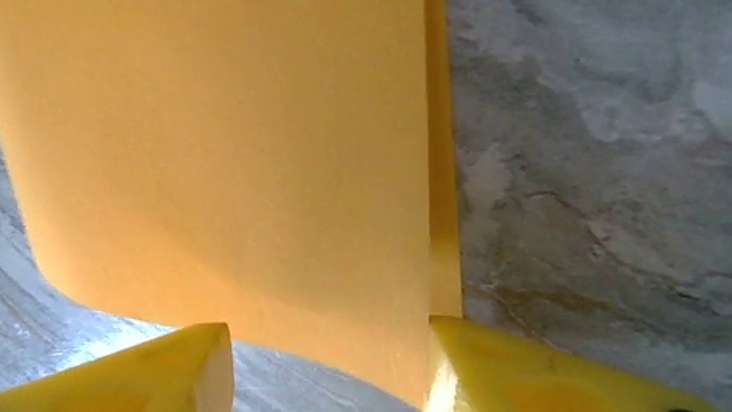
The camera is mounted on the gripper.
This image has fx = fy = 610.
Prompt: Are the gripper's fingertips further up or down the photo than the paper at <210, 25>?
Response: down

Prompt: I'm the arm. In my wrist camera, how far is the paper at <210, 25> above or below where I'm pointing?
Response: up: 45 mm

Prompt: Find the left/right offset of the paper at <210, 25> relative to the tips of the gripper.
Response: left: 18 mm

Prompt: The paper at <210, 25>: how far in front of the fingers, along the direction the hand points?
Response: 20 mm

